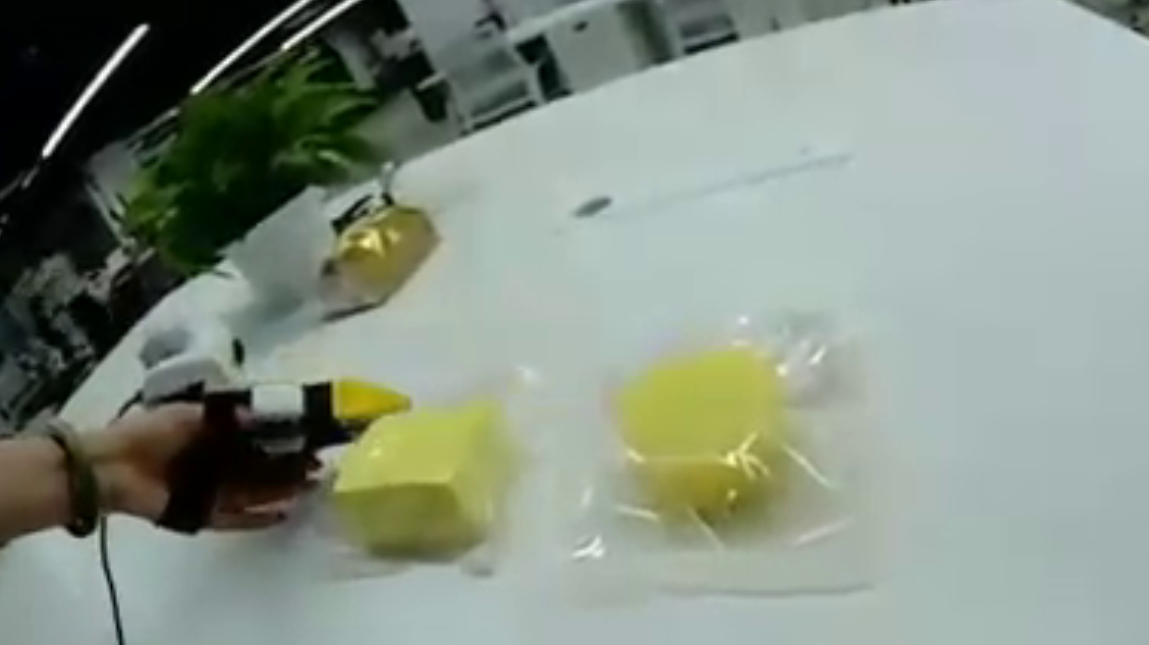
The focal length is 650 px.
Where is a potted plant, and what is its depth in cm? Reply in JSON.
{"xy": [249, 160], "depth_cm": 70.3}
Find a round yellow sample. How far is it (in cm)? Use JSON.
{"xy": [704, 420], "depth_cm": 26.8}
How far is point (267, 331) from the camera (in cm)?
82.8
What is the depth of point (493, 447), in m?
0.362
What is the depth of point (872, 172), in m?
0.435
